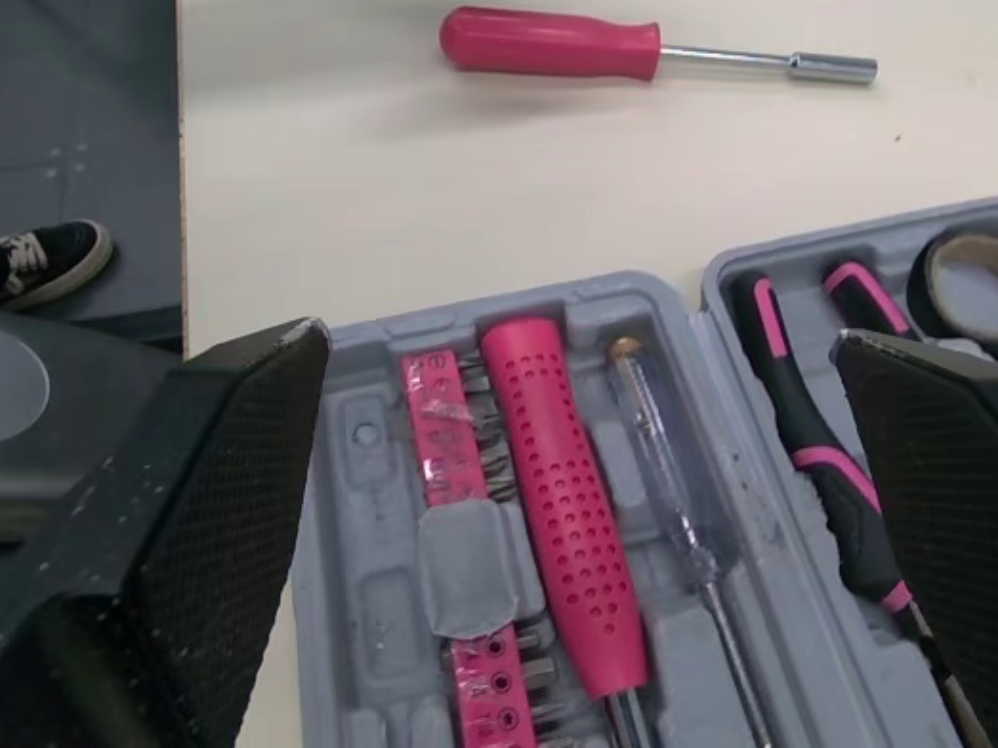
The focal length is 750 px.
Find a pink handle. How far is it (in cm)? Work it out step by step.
Pixel: (479, 37)
Edges: (439, 35), (658, 52)
Span in the image = √((658 - 439)² + (52 - 35)²) = 220 px
Physical span ≈ 8.6 cm
Distance = focal length × physical span / span in the image = 750 × 8.6 / 220 = 29.3 cm
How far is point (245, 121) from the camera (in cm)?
29.3
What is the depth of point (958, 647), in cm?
7.6
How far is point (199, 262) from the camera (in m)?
0.259
